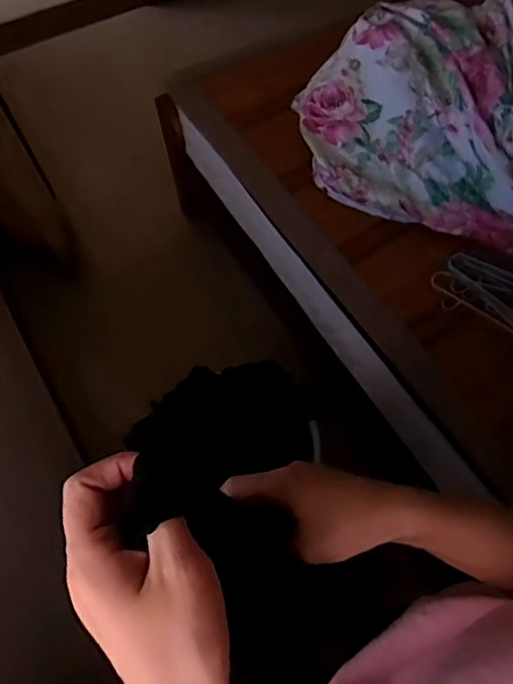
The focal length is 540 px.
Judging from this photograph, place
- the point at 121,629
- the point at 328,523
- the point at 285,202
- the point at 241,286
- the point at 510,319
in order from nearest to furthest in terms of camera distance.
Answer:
1. the point at 121,629
2. the point at 328,523
3. the point at 510,319
4. the point at 285,202
5. the point at 241,286

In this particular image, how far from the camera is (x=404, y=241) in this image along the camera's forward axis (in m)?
0.951

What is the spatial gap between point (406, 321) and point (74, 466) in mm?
796

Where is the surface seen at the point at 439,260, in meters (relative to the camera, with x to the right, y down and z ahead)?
(0.335, -0.149, 0.940)

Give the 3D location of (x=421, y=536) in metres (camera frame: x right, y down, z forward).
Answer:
(0.108, 0.123, 0.364)

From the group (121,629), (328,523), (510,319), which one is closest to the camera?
(121,629)

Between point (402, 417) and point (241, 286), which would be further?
point (241, 286)

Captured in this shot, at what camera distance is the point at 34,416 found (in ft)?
4.094

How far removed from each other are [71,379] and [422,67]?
1148 mm

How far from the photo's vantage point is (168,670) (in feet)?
0.795

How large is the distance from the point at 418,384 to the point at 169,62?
1905 mm

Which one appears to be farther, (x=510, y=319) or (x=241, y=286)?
(x=241, y=286)

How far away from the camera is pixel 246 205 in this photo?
1.068 m

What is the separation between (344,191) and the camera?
96.6 centimetres

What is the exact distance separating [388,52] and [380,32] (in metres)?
0.040

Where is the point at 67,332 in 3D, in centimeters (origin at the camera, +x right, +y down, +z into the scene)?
(-49.4, -3.5, 147.2)

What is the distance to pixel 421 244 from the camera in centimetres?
94.7

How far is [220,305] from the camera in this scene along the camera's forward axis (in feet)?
5.428

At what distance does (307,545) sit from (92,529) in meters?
0.162

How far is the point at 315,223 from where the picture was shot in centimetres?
97.8

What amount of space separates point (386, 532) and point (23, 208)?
1193mm

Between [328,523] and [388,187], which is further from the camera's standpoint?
[388,187]

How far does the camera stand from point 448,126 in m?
0.934
